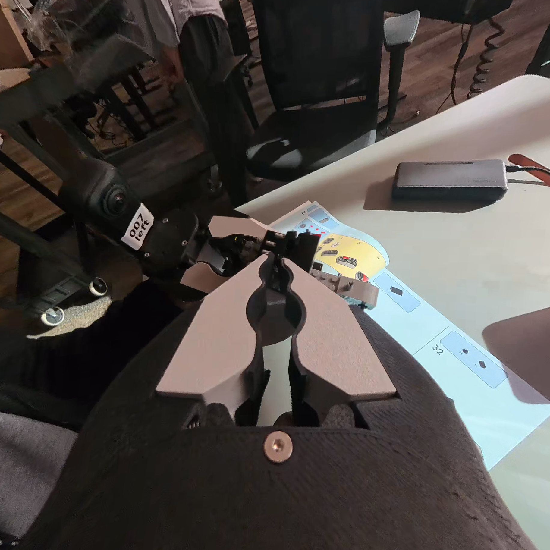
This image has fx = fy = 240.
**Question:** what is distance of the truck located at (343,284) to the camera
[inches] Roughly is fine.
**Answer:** 8

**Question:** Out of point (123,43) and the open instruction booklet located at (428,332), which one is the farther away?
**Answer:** point (123,43)

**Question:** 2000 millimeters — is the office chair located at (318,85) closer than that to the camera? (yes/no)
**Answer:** yes

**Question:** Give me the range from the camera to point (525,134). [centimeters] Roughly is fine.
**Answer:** 36

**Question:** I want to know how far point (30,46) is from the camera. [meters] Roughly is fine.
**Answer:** 1.66

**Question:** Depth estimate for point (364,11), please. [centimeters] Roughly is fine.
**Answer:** 87

